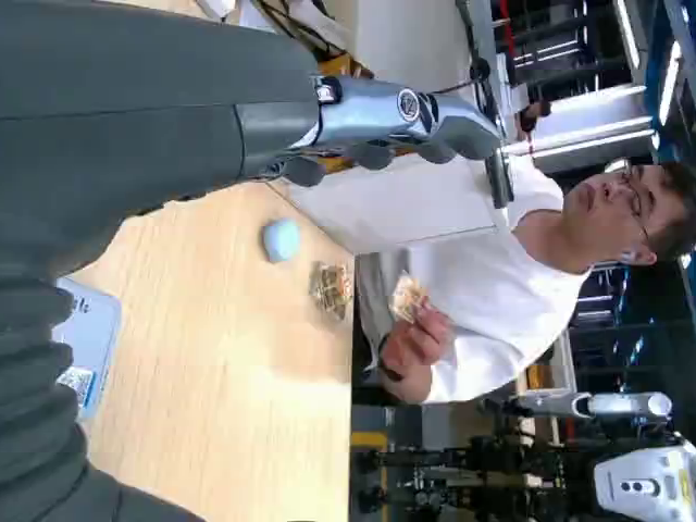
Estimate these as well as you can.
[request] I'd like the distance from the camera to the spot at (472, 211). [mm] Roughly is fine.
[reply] The scene depth at the spot at (472, 211) is 667mm.
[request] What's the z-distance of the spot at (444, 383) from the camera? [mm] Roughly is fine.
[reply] Along the camera's viewing axis, the spot at (444, 383) is 775mm out.
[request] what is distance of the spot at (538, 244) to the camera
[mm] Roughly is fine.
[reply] The spot at (538, 244) sits 790mm from the camera.
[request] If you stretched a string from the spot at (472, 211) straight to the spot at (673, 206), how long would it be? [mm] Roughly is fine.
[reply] A straight line from the spot at (472, 211) to the spot at (673, 206) would be 330mm long.
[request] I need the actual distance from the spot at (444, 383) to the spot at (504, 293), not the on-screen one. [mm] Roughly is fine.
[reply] Between the spot at (444, 383) and the spot at (504, 293), the distance is 182mm.
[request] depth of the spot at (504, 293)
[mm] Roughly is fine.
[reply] The distance between the lens and the spot at (504, 293) is 784mm.
